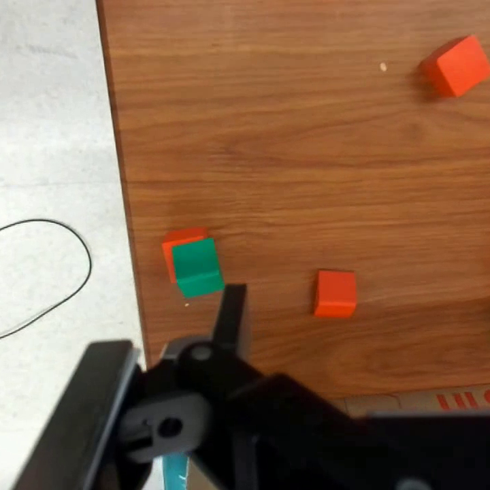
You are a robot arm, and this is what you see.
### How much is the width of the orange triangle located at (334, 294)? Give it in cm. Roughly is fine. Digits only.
3

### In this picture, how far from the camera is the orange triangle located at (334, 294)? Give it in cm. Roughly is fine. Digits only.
38

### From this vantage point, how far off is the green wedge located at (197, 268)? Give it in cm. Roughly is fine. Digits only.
34

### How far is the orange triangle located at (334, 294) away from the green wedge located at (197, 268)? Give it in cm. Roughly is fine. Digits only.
11

